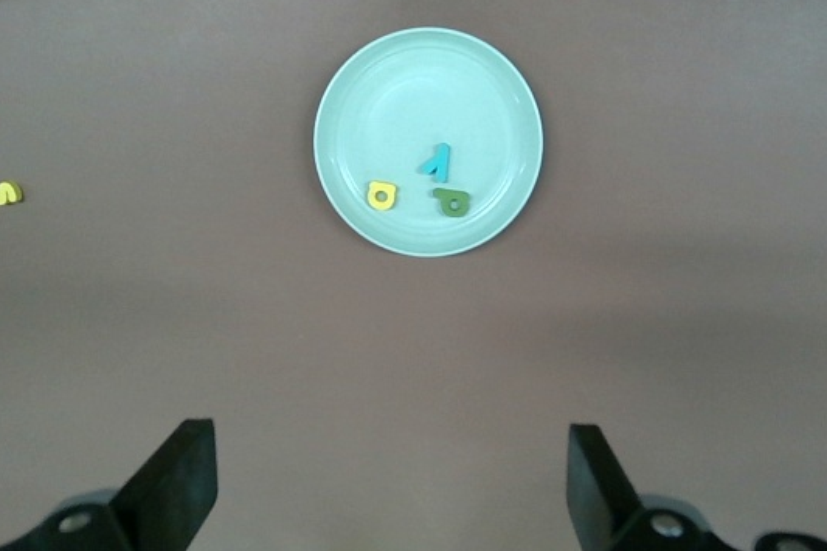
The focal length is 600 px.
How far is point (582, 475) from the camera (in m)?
0.132
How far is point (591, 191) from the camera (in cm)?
55.2
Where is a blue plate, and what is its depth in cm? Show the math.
Pixel: (427, 145)
Endpoints: (314, 142), (542, 142)
Span in the image = 542 − 314 = 228 px
Actual span ≈ 19.9 cm
Depth = focal length × actual span / span in the image = 600 × 19.9 / 228 = 52.4 cm
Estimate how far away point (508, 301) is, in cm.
57.4
